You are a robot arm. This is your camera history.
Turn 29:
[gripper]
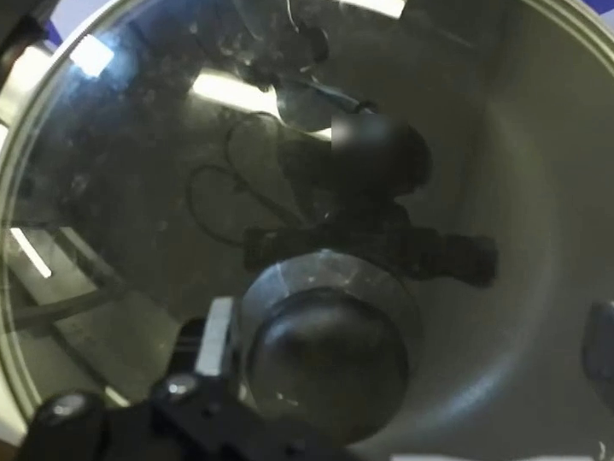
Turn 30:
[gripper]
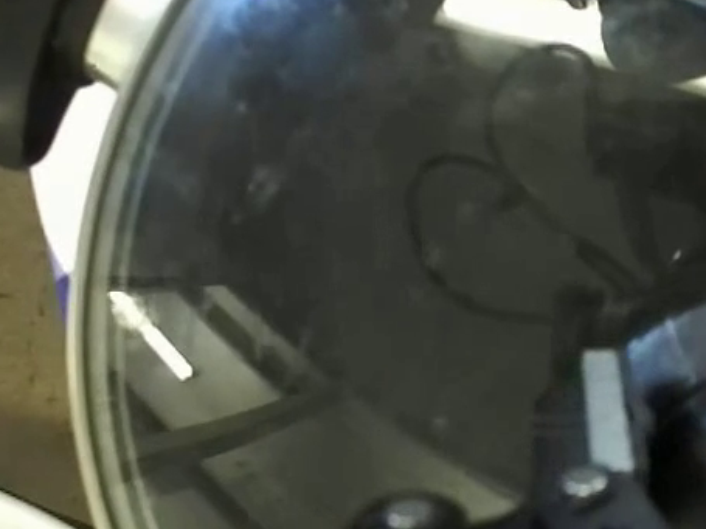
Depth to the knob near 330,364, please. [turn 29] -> 7.1 inches
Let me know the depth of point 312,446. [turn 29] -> 3.6 inches
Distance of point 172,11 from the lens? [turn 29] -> 8.1 inches
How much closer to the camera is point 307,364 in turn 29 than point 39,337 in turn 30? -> 42.7 inches
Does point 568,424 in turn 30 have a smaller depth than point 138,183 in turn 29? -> yep
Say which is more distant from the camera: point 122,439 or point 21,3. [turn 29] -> point 21,3
